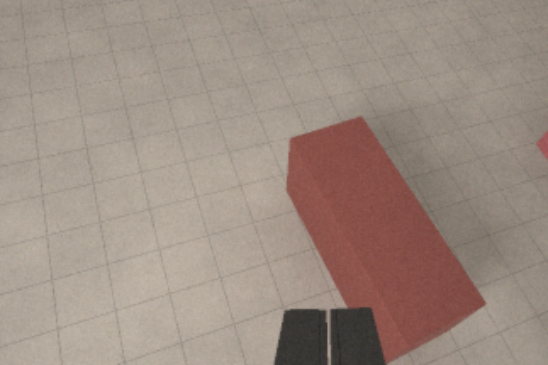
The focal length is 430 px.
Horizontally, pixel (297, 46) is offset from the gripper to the left.
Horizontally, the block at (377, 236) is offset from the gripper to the right.
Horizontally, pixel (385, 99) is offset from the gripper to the right.
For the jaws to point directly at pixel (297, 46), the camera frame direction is up.
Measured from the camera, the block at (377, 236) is 10 inches away.
